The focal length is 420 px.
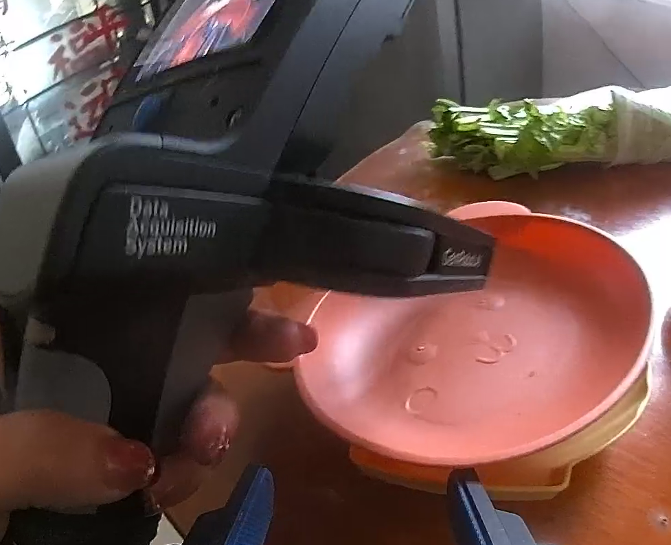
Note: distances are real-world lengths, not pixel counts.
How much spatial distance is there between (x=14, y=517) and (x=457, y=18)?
100.4 centimetres

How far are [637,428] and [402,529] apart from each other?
4.48 inches

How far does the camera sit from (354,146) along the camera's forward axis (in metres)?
1.105

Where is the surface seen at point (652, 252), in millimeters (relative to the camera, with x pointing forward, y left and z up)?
(240, -220, 27)

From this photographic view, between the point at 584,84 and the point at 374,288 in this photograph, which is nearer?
the point at 374,288

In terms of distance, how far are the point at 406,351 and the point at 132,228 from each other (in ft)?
0.469

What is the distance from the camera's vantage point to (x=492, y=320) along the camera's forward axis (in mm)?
182

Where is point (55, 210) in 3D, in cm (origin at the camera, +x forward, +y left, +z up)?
(4.4, 3.4, 1.0)

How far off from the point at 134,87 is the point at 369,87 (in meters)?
0.950

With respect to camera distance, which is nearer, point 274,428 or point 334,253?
point 334,253

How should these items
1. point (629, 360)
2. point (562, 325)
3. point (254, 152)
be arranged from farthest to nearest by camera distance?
1. point (562, 325)
2. point (629, 360)
3. point (254, 152)

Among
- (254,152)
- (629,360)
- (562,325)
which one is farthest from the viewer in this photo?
(562,325)

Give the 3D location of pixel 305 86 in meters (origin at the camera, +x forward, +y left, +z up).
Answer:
(0.075, 0.006, 0.035)

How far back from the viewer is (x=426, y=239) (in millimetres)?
89

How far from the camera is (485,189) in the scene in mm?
327

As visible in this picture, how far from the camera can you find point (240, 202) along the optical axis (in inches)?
2.71

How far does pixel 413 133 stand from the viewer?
0.449 metres

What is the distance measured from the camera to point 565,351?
0.509 ft

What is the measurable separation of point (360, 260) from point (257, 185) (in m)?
0.025

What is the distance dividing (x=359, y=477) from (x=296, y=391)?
5.5 centimetres

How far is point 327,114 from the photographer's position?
0.265 feet

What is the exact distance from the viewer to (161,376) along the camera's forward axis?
0.093 metres
